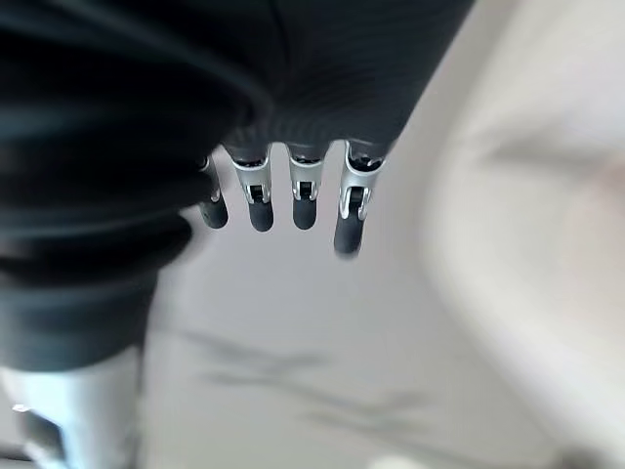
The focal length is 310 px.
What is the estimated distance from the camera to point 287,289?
0.558m

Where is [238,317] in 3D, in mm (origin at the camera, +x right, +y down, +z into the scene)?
(-111, 127, 579)

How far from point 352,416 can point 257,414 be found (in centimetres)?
18.6

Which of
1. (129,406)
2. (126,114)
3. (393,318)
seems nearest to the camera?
(126,114)

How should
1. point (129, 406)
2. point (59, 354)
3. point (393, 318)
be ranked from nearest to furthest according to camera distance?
1. point (59, 354)
2. point (129, 406)
3. point (393, 318)

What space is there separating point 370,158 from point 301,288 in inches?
17.67

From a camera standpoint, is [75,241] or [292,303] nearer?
[75,241]

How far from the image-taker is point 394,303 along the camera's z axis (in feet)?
1.779

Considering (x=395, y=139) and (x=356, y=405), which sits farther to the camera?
(x=356, y=405)

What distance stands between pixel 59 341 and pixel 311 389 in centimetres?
58.3

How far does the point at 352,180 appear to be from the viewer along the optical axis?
143 mm

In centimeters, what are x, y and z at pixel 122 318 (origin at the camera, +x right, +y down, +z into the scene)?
(-4.1, 1.6, 7.2)

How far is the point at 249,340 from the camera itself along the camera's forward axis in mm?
584

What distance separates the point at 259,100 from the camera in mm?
56

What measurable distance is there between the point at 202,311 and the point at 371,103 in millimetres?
575

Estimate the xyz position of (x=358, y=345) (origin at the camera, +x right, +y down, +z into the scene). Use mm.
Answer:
(112, 176, 565)

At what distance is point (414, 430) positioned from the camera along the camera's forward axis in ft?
1.927

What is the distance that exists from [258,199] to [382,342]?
0.464m

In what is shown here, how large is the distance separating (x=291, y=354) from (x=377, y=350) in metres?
0.159

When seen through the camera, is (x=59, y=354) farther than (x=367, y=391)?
No

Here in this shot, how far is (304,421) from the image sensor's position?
0.607 m

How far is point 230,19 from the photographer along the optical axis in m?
0.044

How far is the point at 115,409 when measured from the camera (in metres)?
0.092
